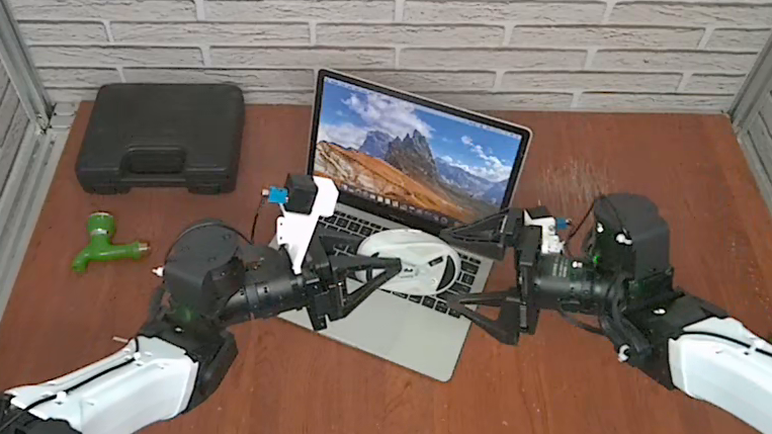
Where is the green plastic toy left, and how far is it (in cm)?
(102, 245), 103.5 cm
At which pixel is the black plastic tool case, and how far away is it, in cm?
(137, 128), 113.1 cm
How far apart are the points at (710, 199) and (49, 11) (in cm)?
105.6
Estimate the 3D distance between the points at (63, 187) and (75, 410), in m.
0.698
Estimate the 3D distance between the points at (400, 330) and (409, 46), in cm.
46.0
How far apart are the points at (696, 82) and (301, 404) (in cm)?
83.5
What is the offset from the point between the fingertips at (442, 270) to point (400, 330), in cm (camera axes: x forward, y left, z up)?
16.5, 3.6, -9.8
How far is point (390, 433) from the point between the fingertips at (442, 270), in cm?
23.1
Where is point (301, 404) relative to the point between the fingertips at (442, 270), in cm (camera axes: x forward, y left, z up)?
11.6, 16.3, -18.1
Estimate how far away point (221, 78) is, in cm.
121.5
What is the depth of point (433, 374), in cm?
93.0
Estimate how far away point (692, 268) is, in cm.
104.5
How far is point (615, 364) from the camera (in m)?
0.949
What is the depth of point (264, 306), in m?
0.713
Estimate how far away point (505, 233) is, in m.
0.725
